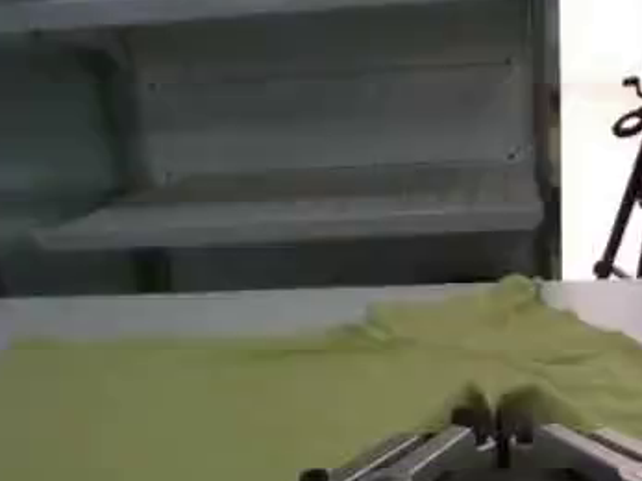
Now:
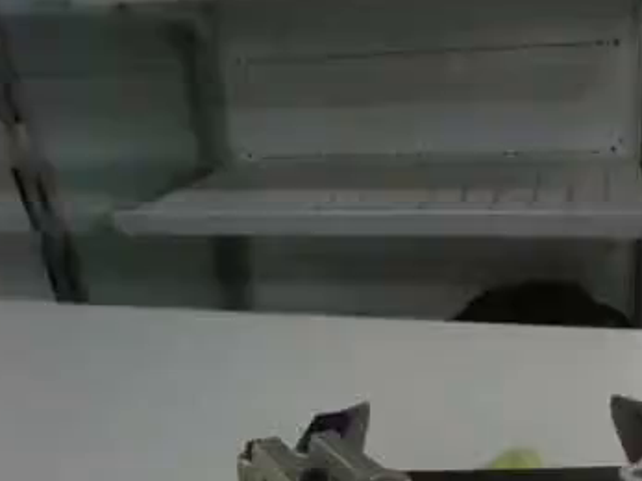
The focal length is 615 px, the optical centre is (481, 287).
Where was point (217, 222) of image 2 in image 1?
[142, 236]
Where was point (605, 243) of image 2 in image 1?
[507, 238]
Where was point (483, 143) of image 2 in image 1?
[393, 155]
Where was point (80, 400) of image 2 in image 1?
[52, 363]
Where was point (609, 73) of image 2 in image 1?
[502, 89]
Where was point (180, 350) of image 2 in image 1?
[134, 323]
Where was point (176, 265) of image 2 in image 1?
[99, 283]
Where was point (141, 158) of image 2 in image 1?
[59, 179]
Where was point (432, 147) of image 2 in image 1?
[345, 161]
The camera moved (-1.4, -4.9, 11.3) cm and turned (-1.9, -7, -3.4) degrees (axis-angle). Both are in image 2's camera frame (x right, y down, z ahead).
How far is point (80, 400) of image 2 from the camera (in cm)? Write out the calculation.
Match in image 1: (52, 363)
Lens distortion: small
Corrected for the turn = (52, 363) rotated by (1.9, 7, 3.4) degrees = (154, 316)
Parallax in y = 316 - 400 = -84 px
Pixels from centre = 316 - 287 = 29 px
Depth = (focal length · move down - pixels from centre · move ahead) / parallax = (615 · (-4.9) - 29 · 11.3) / (-84) = (-3013.5 - 327.7) / (-84) = -3341.2 / (-84) = 39.8 cm
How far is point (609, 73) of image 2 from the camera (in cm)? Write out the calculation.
Match in image 1: (502, 89)
Lens distortion: small
Corrected for the turn = (502, 89) rotated by (1.9, 7, 3.4) degrees = (591, 67)
Parallax in x = 591 - 609 = -18 px
Pixels from centre = 591 - 481 = 110 px
Depth = (focal length · move right - pixels from centre · move ahead) / parallax = (615 · (-1.4) - 110 · 11.3) / (-18) = (-861 - 1243) / (-18) = -2104 / (-18) = 116.9 cm
